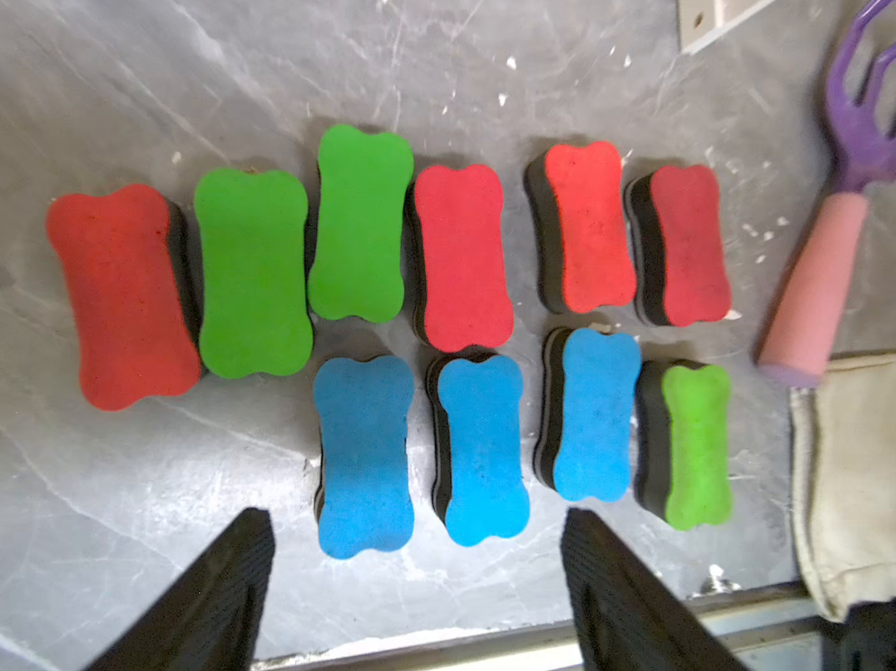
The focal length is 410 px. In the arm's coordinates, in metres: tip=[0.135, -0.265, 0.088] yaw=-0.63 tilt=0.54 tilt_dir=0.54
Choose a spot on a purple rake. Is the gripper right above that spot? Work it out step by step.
Purple rake: pixel (869, 133)
Spot straight below the gripper: (369, 440)
Error right in the picture ≈ 0.289 m
Error up in the picture ≈ 0.142 m
Picture right, in the arm's axes = (cos(yaw), sin(yaw)) = (cos(-0.63), sin(-0.63)) = (0.808, -0.589)
Picture up, in the arm's axes = (-sin(yaw), cos(yaw)) = (0.589, 0.808)
Move = error right * picture right + error up * picture up = 0.289 * (0.808, -0.589) + 0.142 * (0.589, 0.808) = (0.317, -0.055) m
Target = tip + move = (0.135, -0.265) + (0.317, -0.055) = (0.452, -0.320) m
Distance to move = sqrt(0.317^2 + (-0.055)^2) = 0.322 m
Lined up (within 0.02 m)? 0.322 >= 0.02, so no
